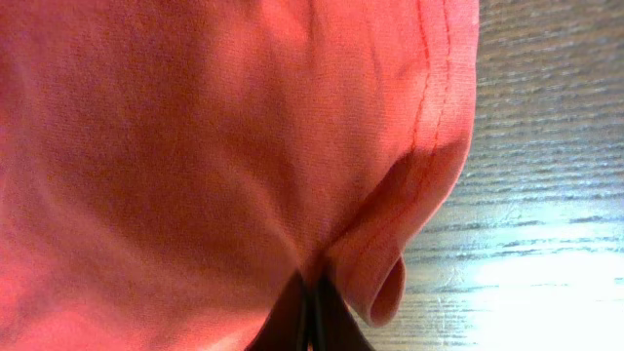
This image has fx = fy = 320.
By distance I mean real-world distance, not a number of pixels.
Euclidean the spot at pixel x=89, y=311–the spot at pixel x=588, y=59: 18.0 centimetres
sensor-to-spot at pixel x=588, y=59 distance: 7.8 centimetres
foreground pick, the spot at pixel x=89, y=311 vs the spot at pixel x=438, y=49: the spot at pixel x=438, y=49
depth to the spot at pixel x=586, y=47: 7.8 centimetres
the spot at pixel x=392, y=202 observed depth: 9.2 centimetres
